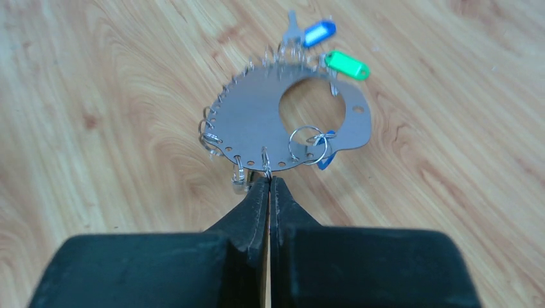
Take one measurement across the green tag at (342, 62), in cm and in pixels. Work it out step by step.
True size ≈ 4.8 cm
Endpoints: (326, 55), (368, 75)
Size in the image = √((368 − 326)² + (75 − 55)²) = 47 px
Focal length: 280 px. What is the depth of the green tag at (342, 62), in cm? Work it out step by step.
Depth = focal length × true size / size in the image = 280 × 4.8 / 47 = 28.6 cm
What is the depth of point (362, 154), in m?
0.255
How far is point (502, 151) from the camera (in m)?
0.257
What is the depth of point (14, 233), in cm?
22.8
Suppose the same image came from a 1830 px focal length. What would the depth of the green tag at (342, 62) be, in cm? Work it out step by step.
Depth = focal length × true size / size in the image = 1830 × 4.8 / 47 = 186.9 cm
